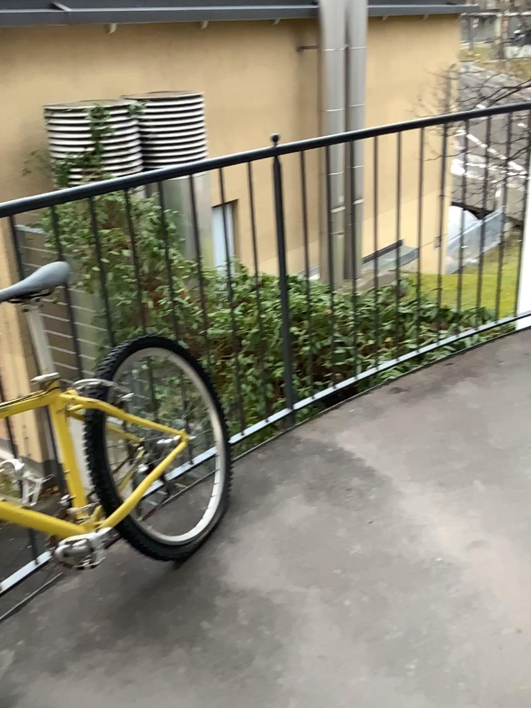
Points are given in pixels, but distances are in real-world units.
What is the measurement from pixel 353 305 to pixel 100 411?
1.35 m

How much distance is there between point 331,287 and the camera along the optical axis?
2.98m

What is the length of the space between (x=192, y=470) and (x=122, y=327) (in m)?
0.51

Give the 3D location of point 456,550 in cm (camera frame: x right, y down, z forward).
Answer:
(53, 55, 218)

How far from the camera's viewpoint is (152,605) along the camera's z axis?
2.00 m

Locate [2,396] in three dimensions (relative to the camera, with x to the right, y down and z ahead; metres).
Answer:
(-0.65, 0.11, 1.89)

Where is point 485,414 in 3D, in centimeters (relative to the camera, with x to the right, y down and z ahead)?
(82, 23, 292)

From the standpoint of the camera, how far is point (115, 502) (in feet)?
6.63

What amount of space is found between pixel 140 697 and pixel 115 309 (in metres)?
1.03

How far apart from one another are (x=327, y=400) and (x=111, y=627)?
136cm

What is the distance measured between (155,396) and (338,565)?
2.34ft

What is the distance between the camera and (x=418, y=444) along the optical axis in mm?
2739

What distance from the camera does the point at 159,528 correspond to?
7.45 feet

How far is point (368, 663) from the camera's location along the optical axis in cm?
180

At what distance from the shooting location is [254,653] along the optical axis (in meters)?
1.85

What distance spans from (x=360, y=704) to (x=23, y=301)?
4.05ft

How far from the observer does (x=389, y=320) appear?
3.26m

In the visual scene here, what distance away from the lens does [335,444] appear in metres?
2.76
